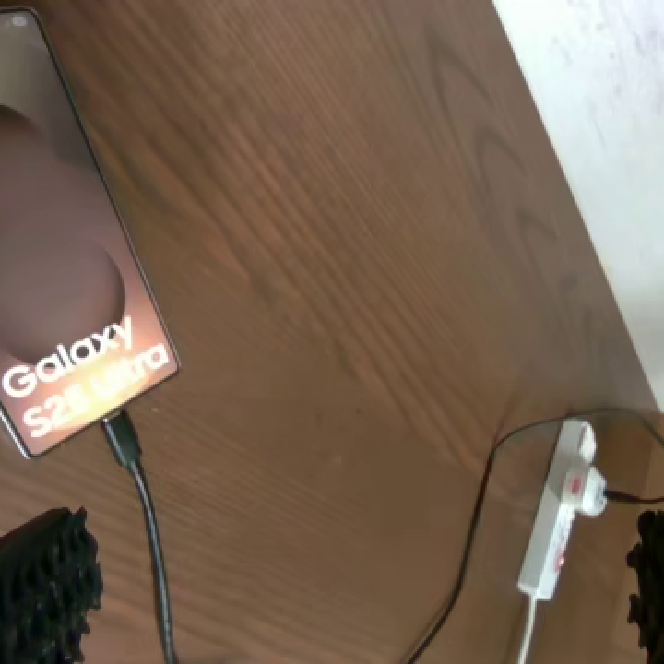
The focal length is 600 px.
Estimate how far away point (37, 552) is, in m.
0.084
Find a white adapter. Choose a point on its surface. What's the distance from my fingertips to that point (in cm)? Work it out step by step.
Where the fingertips would meet: pixel (370, 545), depth ≈ 9.5 cm
White adapter: pixel (574, 487), depth ≈ 66.0 cm
Ahead = object depth - fingertip depth = 66.0 - 9.5 = 56.5 cm
Right of the fingertips ≈ 22.0 cm
Down from the fingertips ≈ 13.7 cm
Distance = √(ahead² + right² + down²) = √(56.5² + 22.0² + 13.7²) = 62.2 cm
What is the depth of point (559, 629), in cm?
78.2
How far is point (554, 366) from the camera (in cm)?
69.0
